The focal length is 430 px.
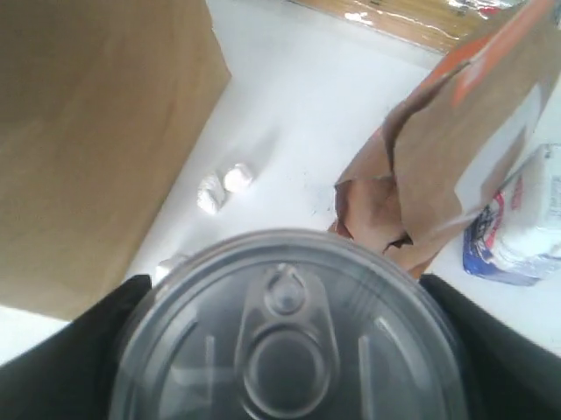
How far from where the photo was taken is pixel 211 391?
88 millimetres

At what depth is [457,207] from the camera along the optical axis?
0.605 feet

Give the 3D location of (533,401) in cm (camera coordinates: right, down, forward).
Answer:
(3.8, 3.1, 6.5)

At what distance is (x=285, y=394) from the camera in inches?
3.45

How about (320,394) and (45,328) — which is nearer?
(320,394)

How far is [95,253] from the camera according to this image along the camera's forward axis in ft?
0.783

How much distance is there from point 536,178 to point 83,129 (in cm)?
20.1

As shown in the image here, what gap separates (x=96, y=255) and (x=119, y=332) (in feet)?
0.540

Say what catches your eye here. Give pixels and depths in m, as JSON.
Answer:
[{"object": "bag", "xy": [87, 131], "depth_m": 0.187}]

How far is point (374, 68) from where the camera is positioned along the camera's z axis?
0.338 metres

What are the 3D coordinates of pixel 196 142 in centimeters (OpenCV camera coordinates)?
(-6.2, -3.6, 32.5)

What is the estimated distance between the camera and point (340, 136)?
319mm

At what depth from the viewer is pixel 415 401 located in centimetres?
8.6

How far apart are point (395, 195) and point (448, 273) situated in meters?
0.138

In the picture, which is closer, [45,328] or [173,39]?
[173,39]

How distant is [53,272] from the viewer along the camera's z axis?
208 millimetres

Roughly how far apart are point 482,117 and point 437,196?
0.038 meters

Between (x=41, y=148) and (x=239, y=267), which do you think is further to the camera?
(x=41, y=148)
